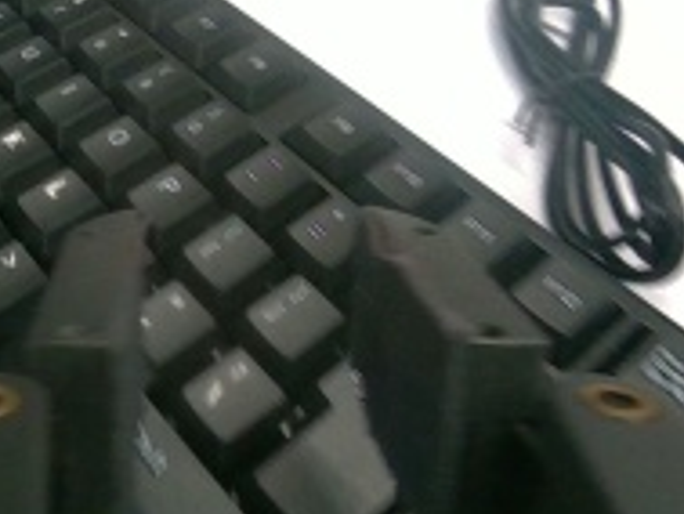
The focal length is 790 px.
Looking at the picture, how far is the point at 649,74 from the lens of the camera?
0.784 ft

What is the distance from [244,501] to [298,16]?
154 millimetres

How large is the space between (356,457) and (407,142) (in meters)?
0.075

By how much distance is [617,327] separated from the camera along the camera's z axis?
0.515 ft

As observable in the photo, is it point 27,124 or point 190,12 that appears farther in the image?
point 190,12

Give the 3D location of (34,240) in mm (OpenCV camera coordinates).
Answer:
(-63, -3, 153)

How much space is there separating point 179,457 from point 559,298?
0.248 feet

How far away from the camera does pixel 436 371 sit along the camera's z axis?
78mm

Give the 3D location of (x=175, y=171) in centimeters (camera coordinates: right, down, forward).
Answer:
(-3.5, -1.8, 16.4)

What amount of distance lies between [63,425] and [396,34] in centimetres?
18.8

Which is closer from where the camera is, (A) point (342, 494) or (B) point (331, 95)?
(A) point (342, 494)

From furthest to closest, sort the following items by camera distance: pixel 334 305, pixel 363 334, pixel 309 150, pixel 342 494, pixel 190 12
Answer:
pixel 190 12, pixel 309 150, pixel 334 305, pixel 342 494, pixel 363 334

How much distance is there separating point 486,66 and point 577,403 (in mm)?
173

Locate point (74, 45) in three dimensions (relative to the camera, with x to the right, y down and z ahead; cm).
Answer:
(-6.7, -5.4, 19.0)

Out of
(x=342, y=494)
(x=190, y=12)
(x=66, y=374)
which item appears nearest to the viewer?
(x=66, y=374)

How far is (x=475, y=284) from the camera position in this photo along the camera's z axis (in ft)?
0.285

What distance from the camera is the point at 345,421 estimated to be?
0.448 feet

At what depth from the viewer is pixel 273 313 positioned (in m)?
0.146

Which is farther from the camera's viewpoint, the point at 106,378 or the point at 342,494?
the point at 342,494

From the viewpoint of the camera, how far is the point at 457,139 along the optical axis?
213 mm

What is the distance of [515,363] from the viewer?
0.076 metres

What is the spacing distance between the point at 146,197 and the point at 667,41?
0.168 meters

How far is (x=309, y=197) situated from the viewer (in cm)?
16.6
